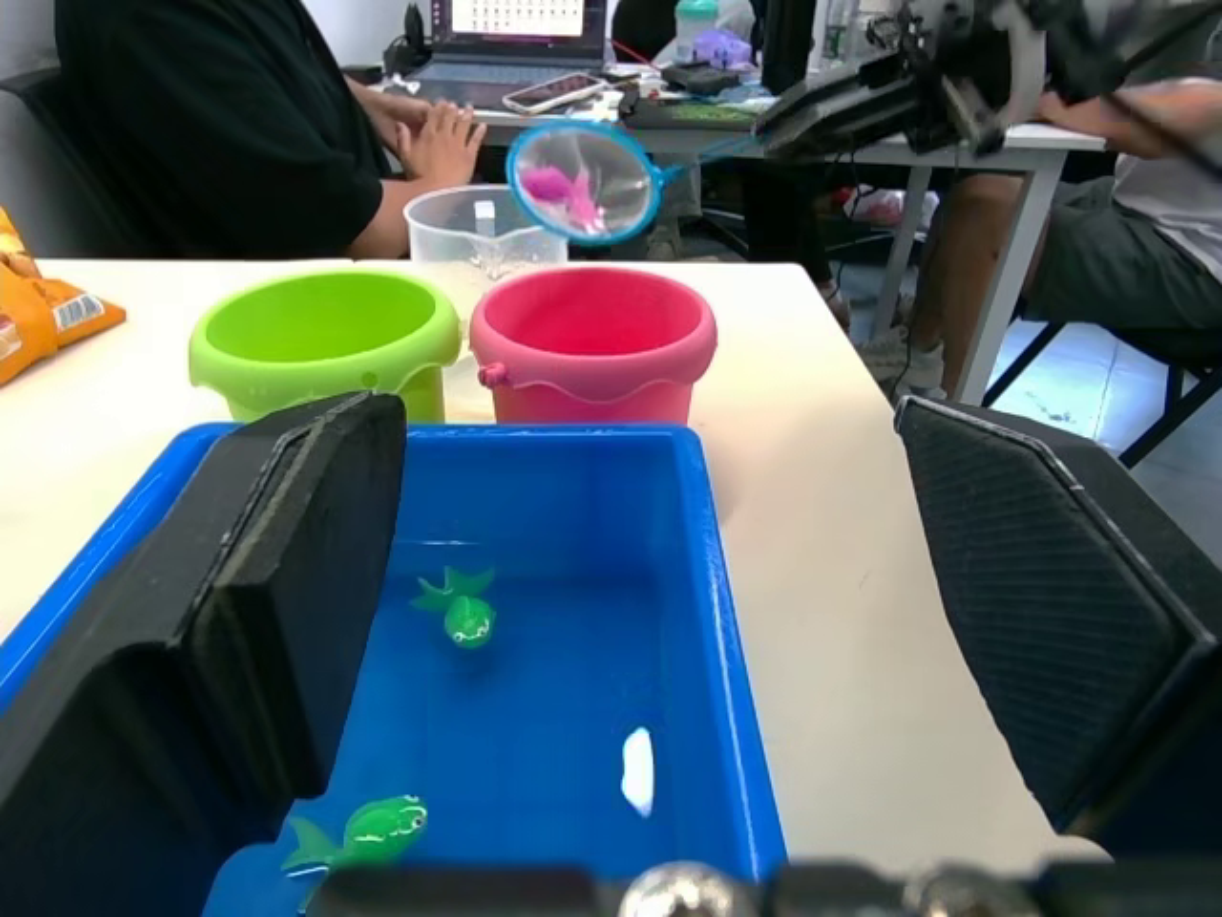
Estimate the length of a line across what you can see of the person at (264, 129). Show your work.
Physical size ~ 45.8 cm
Edge pixels: (69, 129), (484, 129)
Size in the image = 484 - 69 = 415 px
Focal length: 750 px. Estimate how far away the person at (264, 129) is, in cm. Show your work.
Depth = focal length * physical size / size in the image = 750 * 45.8 / 415 = 82.8 cm
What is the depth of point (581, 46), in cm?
136.3
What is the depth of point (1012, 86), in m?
0.33
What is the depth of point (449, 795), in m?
0.23
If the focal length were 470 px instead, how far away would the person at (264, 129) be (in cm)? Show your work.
Depth = focal length * physical size / size in the image = 470 * 45.8 / 415 = 51.9 cm
